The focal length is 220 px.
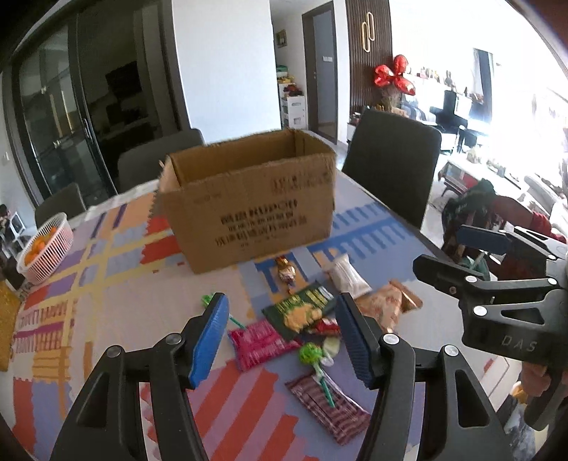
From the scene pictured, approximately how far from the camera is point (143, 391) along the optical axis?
0.176 m

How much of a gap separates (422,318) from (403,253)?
12.3cm

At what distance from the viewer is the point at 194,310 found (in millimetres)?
273

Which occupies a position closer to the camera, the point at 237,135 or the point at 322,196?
the point at 322,196

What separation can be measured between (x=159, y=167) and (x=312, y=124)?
3.289 meters

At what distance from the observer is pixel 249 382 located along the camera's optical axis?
0.199 m

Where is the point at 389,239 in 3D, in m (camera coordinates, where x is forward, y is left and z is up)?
(0.353, -0.185, -0.015)

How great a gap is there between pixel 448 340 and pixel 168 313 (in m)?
0.393

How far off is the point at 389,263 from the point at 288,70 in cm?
423.2

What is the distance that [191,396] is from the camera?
0.181 meters

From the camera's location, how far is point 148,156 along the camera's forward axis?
0.684 meters

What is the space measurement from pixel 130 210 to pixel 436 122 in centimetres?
411.7

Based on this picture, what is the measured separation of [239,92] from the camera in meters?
1.181

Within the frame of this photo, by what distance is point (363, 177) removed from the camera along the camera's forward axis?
0.830m

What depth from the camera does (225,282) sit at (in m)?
0.309

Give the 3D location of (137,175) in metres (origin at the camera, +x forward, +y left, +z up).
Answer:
(0.680, 0.554, 0.217)

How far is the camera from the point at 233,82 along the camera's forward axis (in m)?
1.121

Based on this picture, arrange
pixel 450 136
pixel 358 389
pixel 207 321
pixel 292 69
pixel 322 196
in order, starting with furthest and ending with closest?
1. pixel 292 69
2. pixel 450 136
3. pixel 322 196
4. pixel 358 389
5. pixel 207 321

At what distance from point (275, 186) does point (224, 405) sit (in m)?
0.268

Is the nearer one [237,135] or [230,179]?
[230,179]

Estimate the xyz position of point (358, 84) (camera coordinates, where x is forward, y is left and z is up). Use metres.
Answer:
(2.047, -0.869, 1.729)

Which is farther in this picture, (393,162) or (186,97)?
(186,97)

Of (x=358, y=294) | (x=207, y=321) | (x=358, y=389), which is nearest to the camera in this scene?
(x=207, y=321)
